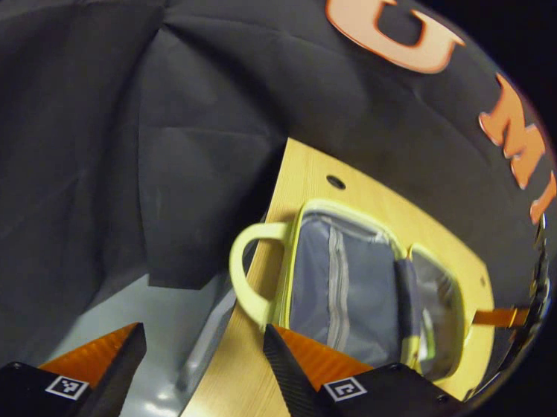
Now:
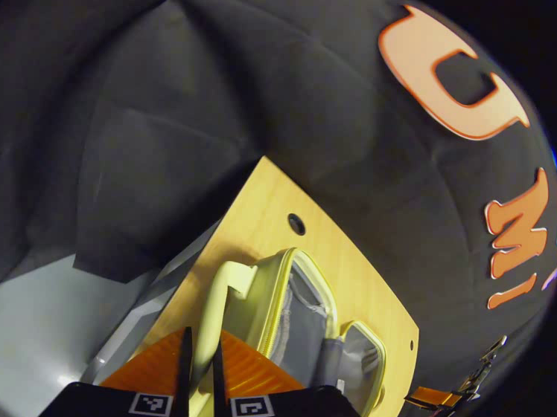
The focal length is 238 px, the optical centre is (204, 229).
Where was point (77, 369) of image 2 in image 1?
[171, 379]
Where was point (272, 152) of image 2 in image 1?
[294, 132]
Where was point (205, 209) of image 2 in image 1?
[257, 198]
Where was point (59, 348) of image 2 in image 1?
[152, 363]
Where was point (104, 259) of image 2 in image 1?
[176, 270]
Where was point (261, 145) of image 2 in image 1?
[283, 129]
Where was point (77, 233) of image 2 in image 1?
[147, 251]
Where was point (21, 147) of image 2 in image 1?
[87, 174]
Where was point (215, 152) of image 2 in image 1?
[248, 146]
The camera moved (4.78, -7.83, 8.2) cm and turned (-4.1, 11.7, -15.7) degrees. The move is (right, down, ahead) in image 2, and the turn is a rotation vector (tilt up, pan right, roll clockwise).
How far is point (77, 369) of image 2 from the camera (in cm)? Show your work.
Same point in image 1: (171, 379)
Lens distortion: too large to triangulate
Estimated depth ≈ 74.4 cm
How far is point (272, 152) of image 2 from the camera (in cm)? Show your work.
Same point in image 1: (294, 132)
Lens distortion: too large to triangulate
Estimated depth ≈ 54.8 cm
